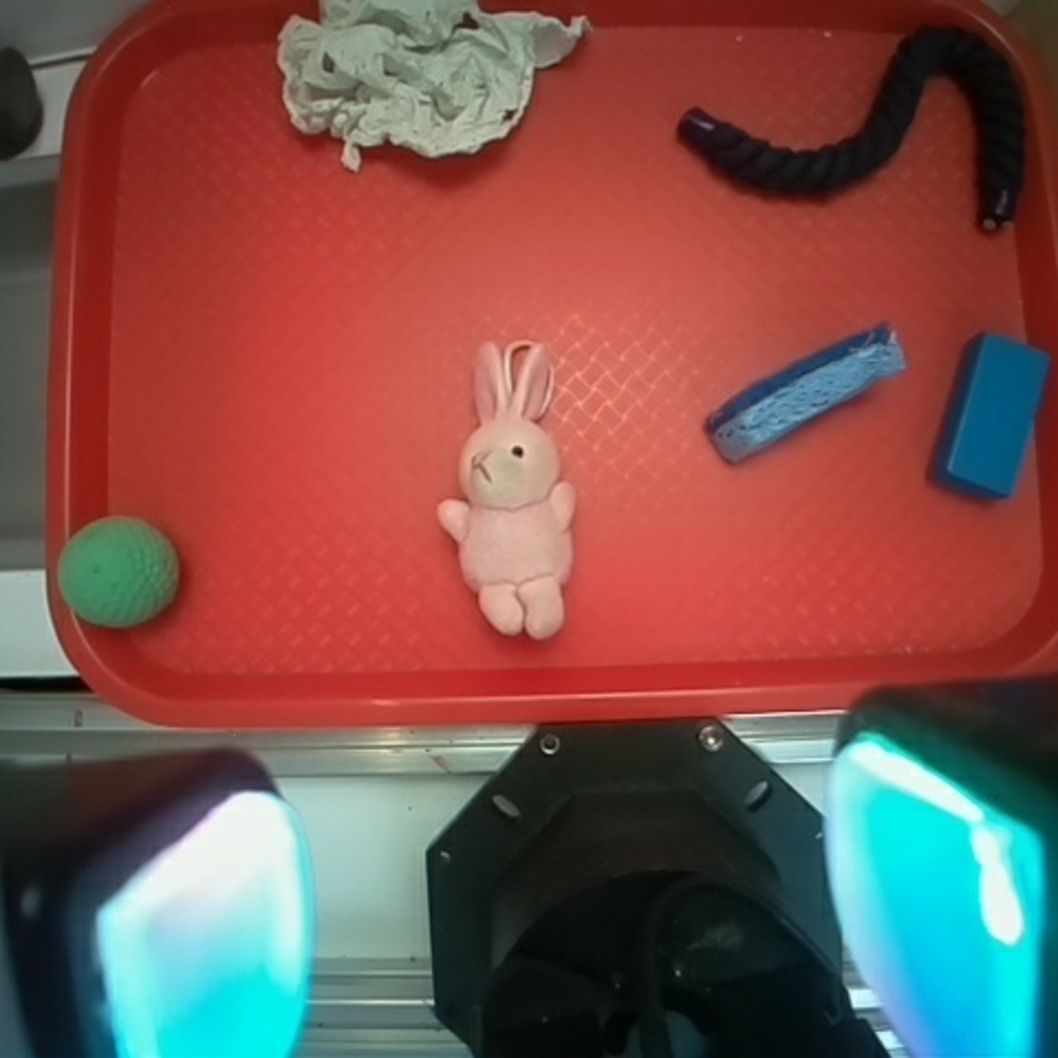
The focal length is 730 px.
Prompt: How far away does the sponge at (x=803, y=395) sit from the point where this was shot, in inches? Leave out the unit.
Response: 10.3

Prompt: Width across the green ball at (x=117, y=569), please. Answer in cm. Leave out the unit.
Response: 4.1

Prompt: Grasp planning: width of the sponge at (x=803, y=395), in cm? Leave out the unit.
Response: 2.1

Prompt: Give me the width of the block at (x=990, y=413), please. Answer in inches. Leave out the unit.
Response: 1.3

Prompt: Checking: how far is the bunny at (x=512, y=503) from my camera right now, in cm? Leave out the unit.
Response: 25.4

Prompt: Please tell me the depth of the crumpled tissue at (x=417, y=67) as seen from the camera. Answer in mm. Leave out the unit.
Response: 267

